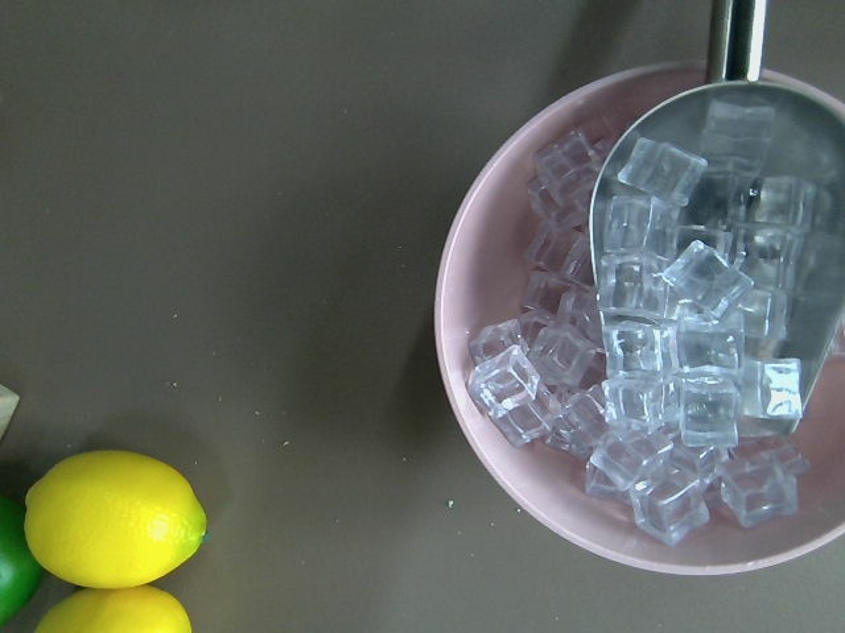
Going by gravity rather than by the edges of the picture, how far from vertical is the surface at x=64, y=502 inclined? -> 70 deg
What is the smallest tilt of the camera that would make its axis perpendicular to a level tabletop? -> 4 deg
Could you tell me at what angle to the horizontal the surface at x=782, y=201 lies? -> 25 deg
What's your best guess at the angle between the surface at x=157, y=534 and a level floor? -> 39 deg
